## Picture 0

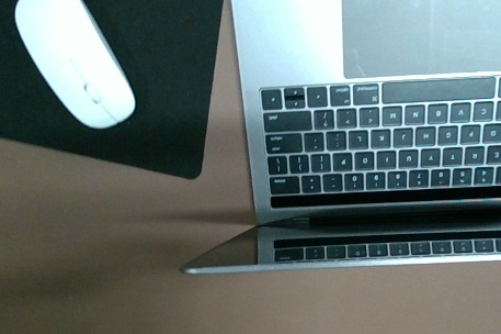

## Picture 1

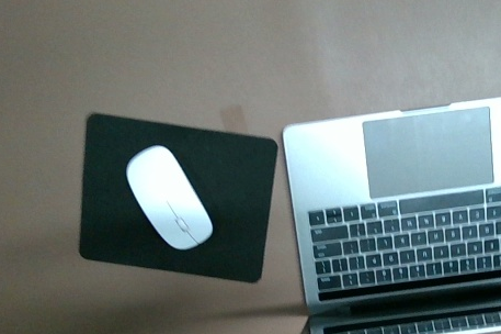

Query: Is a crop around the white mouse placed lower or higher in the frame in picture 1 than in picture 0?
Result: Lower.
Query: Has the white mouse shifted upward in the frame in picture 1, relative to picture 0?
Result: No.
